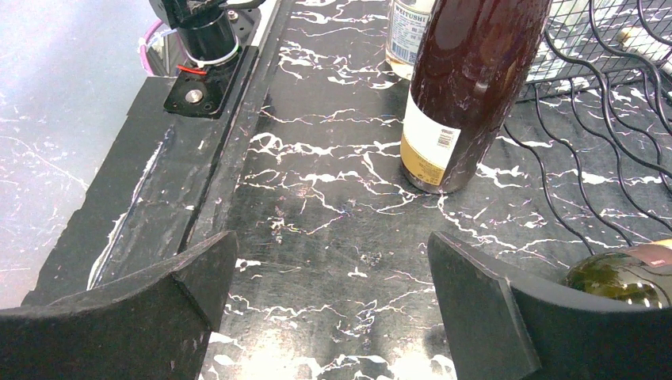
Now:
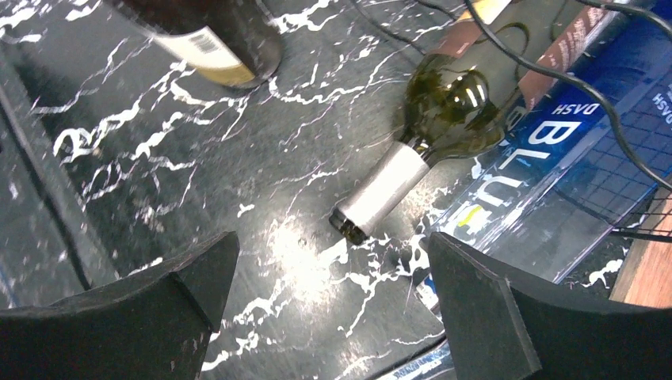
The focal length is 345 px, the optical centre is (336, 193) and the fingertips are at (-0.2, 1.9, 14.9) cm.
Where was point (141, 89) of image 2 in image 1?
[342, 142]
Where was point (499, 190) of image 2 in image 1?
out of view
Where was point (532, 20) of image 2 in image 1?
out of view
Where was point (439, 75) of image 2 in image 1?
[615, 272]
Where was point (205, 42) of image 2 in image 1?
[447, 137]
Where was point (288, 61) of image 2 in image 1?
[464, 192]
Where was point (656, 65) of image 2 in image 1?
out of view
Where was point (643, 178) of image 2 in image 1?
out of view
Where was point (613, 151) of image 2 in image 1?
out of view
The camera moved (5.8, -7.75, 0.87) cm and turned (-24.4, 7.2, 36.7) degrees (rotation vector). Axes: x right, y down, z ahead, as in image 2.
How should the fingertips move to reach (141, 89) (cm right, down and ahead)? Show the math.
Match in image 1: (342, 142)
Lens distortion: small
With the camera's turn undone = (342, 142) rotated by (24.4, -7.2, -36.7) degrees = (209, 4)
Parallax in y = 4 - 89 = -85 px
Pixels from centre = 4 - 193 = -189 px
Depth = (focal length * move down - pixels from centre * move ahead) / parallax = (345 * (-7.75) - (-189) * 0.87) / (-85) = (-2673.75 - (-164.43)) / (-85) = -2509.32 / (-85) = 29.5 cm
Right of the camera ~ -16.9 cm
Down from the camera ~ -9.1 cm
From the fingertips = (right, down, depth) - fingertips = (-16.9, -9.1, 29.5) - (-0.2, 1.9, 14.9) = (-16.7, -11.0, 14.6) cm
Between the fingers? no
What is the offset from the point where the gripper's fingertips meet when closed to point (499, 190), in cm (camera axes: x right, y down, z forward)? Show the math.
Match in image 1: out of view, so can't triangulate
Estimated depth ~ 21.1 cm
Right of the camera = (x - centre x) * depth / focal length = (499 - 336) * 21.1 / 345 = 10.0 cm
Down from the camera = (y - centre y) * depth / focal length = (190 - 193) * 21.1 / 345 = -0.2 cm
From the fingertips = (right, down, depth) - fingertips = (10.0, -0.2, 21.1) - (-0.2, 1.9, 14.9) = (10.2, -2.1, 6.2) cm
Between the fingers? no
